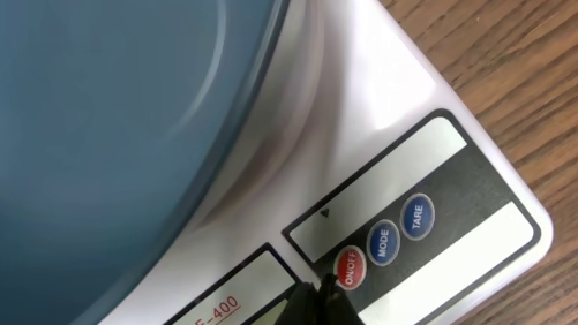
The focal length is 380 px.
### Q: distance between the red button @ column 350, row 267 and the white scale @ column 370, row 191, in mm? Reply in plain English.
The direct distance between the red button @ column 350, row 267 and the white scale @ column 370, row 191 works out to 27 mm.

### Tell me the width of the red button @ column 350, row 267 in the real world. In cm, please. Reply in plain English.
To fit around the red button @ column 350, row 267, the fingers should spread 1.1 cm.

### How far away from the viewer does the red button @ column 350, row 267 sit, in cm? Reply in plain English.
Measured from the camera, the red button @ column 350, row 267 is 12.8 cm away.

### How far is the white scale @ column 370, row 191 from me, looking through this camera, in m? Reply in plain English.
The range from the camera to the white scale @ column 370, row 191 is 0.125 m.

